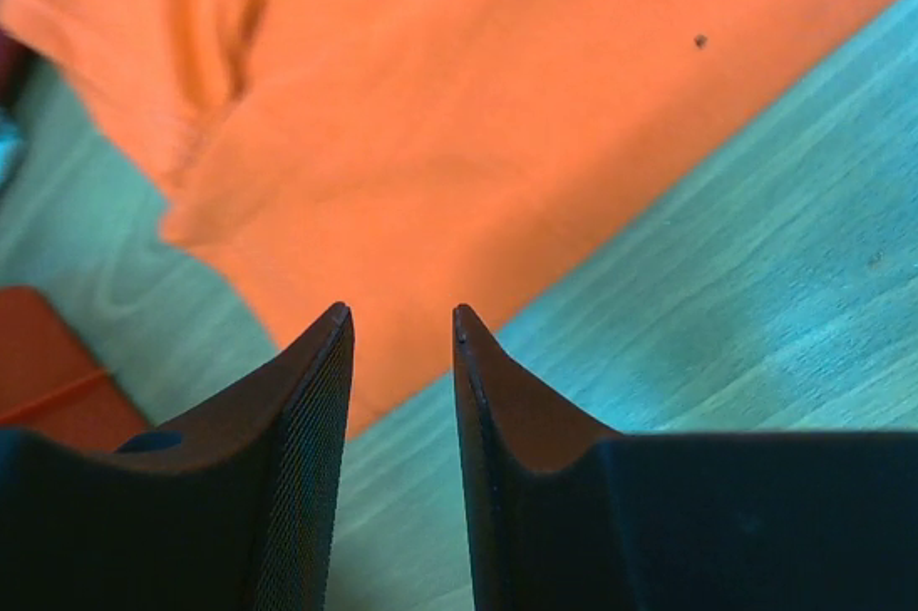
Prompt: Please find the distance between the orange cloth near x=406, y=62 and the gripper's fingertips. No need to be exact. Don't use digits.
Response: eight centimetres

